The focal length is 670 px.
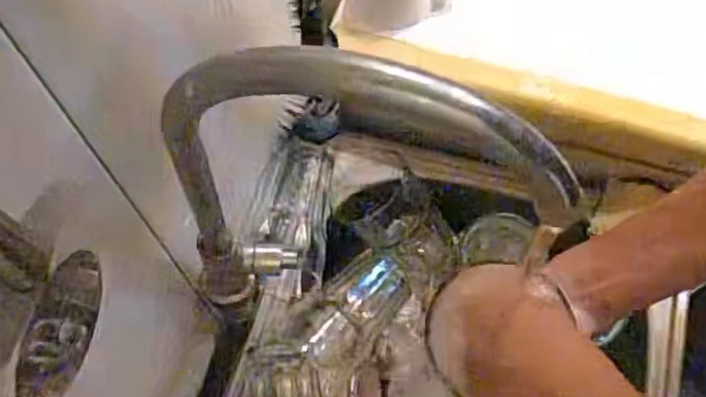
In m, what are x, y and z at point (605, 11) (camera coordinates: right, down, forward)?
(0.267, -0.198, 0.712)

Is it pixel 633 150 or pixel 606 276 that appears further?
pixel 633 150

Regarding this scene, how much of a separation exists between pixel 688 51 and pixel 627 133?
0.373ft

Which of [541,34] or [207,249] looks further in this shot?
[541,34]

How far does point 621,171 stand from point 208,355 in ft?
1.483

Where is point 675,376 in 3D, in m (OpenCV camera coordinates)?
(0.260, 0.143, 0.544)

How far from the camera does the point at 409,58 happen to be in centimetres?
68.7

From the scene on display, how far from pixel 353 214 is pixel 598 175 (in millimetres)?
263

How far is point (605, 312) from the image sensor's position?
1.587 ft

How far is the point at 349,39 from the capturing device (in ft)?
2.225

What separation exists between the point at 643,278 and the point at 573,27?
1.078 feet

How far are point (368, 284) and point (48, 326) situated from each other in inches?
17.09

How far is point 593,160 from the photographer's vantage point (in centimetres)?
69.2

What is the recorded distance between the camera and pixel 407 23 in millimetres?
690

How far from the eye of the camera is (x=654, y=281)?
0.474m

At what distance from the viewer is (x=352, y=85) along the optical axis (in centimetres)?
23.8

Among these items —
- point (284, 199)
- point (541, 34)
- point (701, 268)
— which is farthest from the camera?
point (541, 34)

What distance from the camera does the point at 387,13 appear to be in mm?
680

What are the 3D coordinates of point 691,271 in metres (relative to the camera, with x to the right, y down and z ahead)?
(0.234, 0.051, 0.467)

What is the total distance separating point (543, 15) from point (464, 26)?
90mm

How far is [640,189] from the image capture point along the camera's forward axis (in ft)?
2.280

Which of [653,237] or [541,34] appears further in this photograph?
[541,34]

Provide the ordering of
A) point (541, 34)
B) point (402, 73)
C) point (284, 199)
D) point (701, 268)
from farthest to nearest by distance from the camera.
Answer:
point (541, 34), point (284, 199), point (701, 268), point (402, 73)
